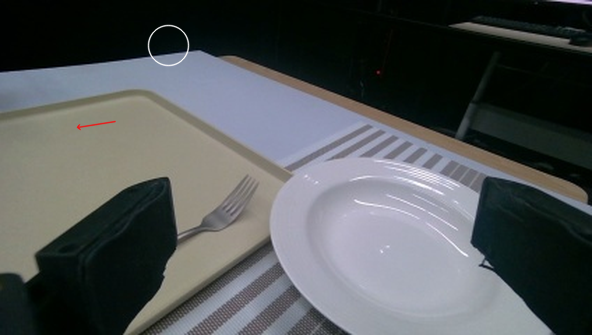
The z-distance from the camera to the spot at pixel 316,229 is 25.5 cm.
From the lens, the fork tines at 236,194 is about 30.2 cm away.
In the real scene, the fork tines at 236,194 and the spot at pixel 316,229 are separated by 9.3 cm, point to point.
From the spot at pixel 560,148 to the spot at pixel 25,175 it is 171.5 cm.
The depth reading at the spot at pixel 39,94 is 47.0 cm.
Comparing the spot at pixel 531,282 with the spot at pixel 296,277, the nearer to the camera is the spot at pixel 531,282.
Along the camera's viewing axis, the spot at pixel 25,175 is 30.2 cm out.
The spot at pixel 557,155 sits 130.0 cm from the camera.
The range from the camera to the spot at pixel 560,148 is 128.6 cm.
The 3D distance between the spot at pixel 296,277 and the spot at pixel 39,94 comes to 51.8 cm.
